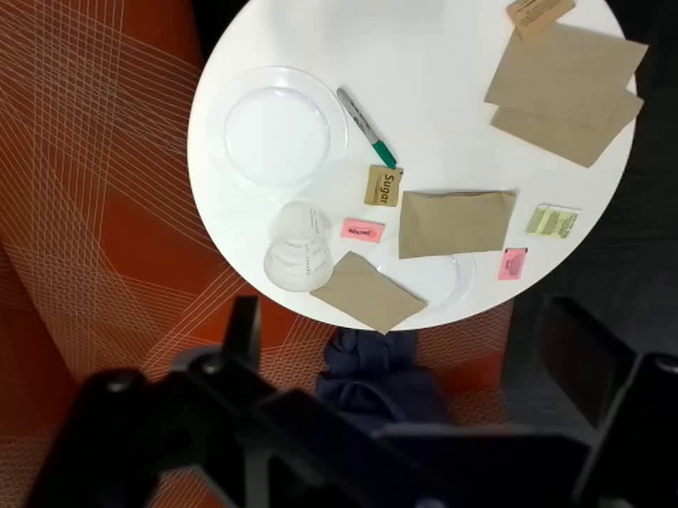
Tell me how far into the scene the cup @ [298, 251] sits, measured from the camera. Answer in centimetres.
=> 70.6 cm
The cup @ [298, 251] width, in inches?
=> 3.3 in
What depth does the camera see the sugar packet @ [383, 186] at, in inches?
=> 29.1 in
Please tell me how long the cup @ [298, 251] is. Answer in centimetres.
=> 12.3 cm
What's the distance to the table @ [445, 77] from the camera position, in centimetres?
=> 65.0 cm
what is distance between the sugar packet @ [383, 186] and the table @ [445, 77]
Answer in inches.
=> 6.5 in
